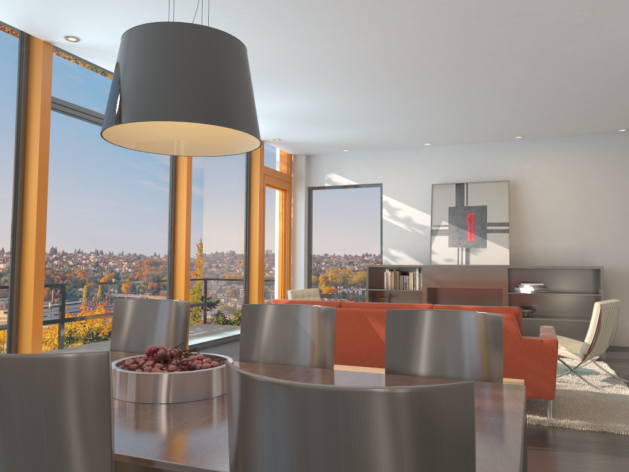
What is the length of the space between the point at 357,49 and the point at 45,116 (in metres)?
2.89

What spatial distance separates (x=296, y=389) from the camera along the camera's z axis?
2.87 feet

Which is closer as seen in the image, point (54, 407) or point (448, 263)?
point (54, 407)

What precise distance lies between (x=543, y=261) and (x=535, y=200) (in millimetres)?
951

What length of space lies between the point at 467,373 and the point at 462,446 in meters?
1.44

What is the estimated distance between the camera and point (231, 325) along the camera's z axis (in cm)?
820

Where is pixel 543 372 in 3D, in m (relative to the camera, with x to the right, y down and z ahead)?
(1.66, 1.02, 3.95)

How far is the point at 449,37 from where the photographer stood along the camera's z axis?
15.6 feet

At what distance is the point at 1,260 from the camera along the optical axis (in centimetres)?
468

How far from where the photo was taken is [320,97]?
649 centimetres

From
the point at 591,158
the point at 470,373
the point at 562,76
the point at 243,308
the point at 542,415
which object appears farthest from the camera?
the point at 591,158

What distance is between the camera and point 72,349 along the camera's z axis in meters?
5.38

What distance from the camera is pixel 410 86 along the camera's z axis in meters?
6.09

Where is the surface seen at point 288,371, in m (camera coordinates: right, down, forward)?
(-0.11, 0.59, 2.27)

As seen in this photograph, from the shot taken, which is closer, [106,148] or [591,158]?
[106,148]

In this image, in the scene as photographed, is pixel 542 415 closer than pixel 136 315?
No

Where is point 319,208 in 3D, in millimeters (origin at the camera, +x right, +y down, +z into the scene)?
(84, -412, 9929)

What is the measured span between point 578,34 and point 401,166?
4.75 m

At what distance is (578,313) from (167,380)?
770 cm

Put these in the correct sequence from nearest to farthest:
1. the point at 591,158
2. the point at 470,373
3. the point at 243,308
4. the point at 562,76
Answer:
the point at 470,373 < the point at 243,308 < the point at 562,76 < the point at 591,158

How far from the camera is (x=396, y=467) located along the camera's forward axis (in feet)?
2.79

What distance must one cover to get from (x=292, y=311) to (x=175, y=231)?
4604 millimetres

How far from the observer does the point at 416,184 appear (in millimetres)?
9211
